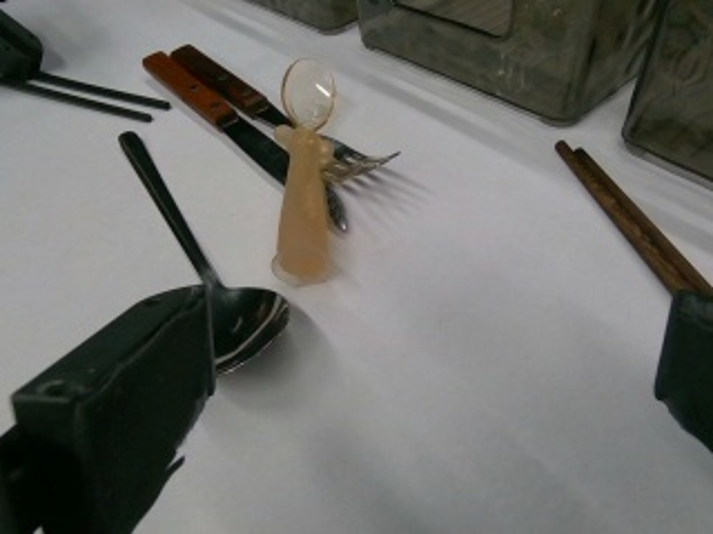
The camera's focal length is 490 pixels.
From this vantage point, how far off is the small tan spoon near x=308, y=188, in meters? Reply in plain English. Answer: In camera coordinates, the small tan spoon near x=308, y=188 has a depth of 0.189 m.
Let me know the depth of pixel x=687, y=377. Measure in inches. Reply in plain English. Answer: From where the picture was taken, pixel x=687, y=377 is about 3.1 in away.
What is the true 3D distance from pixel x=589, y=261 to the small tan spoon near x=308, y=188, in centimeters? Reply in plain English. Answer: The direct distance between pixel x=589, y=261 and the small tan spoon near x=308, y=188 works out to 10.6 cm.
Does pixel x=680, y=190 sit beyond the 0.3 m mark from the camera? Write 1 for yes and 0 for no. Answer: 0
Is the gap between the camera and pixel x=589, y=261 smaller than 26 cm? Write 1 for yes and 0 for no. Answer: 1
